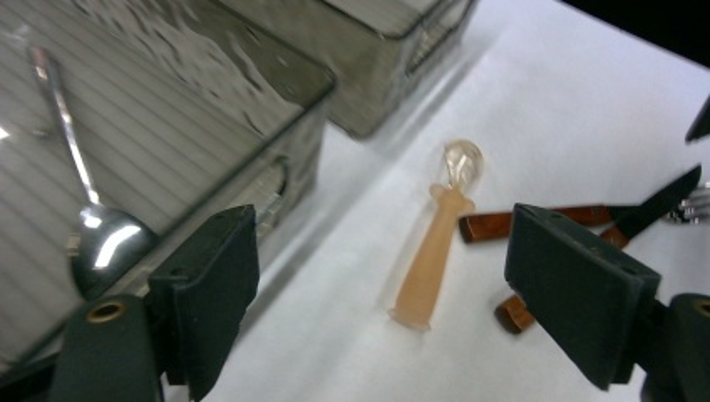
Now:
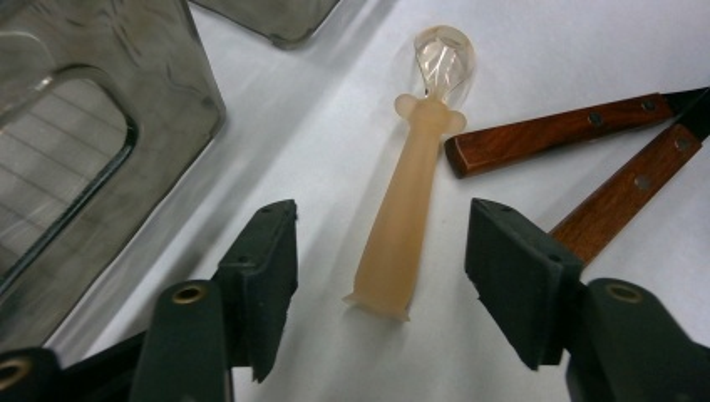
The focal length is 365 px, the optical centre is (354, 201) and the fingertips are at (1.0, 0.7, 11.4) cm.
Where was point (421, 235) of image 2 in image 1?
[440, 277]
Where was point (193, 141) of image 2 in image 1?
[298, 195]
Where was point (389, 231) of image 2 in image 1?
[420, 271]
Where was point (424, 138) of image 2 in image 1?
[447, 214]
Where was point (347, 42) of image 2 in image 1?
[398, 140]
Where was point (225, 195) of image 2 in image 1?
[312, 233]
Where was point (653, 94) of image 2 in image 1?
[600, 203]
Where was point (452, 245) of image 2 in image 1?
[458, 287]
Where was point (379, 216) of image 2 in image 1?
[415, 260]
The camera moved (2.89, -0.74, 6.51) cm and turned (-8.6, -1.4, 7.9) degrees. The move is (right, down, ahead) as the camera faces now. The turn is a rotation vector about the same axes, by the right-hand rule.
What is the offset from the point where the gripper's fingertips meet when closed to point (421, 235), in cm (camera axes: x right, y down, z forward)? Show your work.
In image 1: (440, 277)
Lens distortion: small
Without the rotation = (440, 277) rotated by (8.6, 1.4, -7.9) degrees = (454, 209)
Parallax in x = 454 - 421 = 33 px
Pixels from centre = 454 - 354 = 100 px
Depth = (focal length * move right - pixels from centre * move ahead) / parallax = (365 * 2.89 - 100 * 6.51) / 33 = (1054.85 - 651) / 33 = 403.85 / 33 = 12.2 cm
Right of the camera = (x - centre x) * depth / focal length = (421 - 354) * 12.2 / 365 = 2.2 cm
Down from the camera = (y - centre y) * depth / focal length = (235 - 201) * 12.2 / 365 = 1.1 cm
From the fingertips = (right, down, depth) - fingertips = (2.2, 1.1, 12.2) - (1.0, 0.7, 11.4) = (1.2, 0.4, 0.8) cm
Between the fingers? maybe
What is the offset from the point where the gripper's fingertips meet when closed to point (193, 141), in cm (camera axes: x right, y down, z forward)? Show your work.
In image 1: (298, 195)
Lens distortion: small
Without the rotation = (298, 195) rotated by (8.6, 1.4, -7.9) degrees = (302, 147)
Parallax in x = 302 - 193 = 109 px
Pixels from centre = 302 - 354 = -52 px
Depth = (focal length * move right - pixels from centre * move ahead) / parallax = (365 * 2.89 - (-52) * 6.51) / 109 = (1054.85 - (-338.52)) / 109 = 1393.37 / 109 = 12.8 cm
Right of the camera = (x - centre x) * depth / focal length = (193 - 354) * 12.8 / 365 = -5.6 cm
Down from the camera = (y - centre y) * depth / focal length = (141 - 201) * 12.8 / 365 = -2.1 cm
From the fingertips = (right, down, depth) - fingertips = (-5.6, -2.1, 12.8) - (1.0, 0.7, 11.4) = (-6.6, -2.8, 1.4) cm
Between the fingers? no
